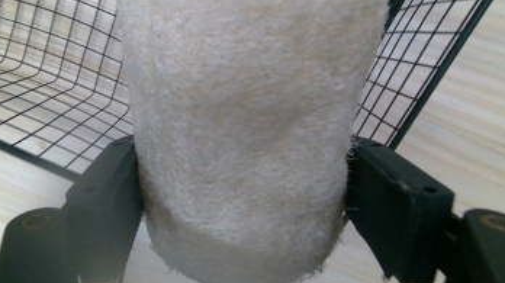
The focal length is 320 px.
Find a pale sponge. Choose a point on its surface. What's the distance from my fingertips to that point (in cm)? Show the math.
Where the fingertips would meet: at (239, 154), depth ≈ 11.2 cm
Pale sponge: at (250, 50), depth ≈ 5.7 cm
Ahead = object depth − fingertip depth = 5.7 − 11.2 = -5.5 cm
Right of the fingertips ≈ -0.2 cm
Down from the fingertips ≈ -2.2 cm
Distance = √(ahead² + right² + down²) = √((-5.5)² + (-0.2)² + (-2.2)²) = 5.9 cm
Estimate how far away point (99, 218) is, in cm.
6.6
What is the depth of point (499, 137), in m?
0.19
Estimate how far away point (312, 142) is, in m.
0.07
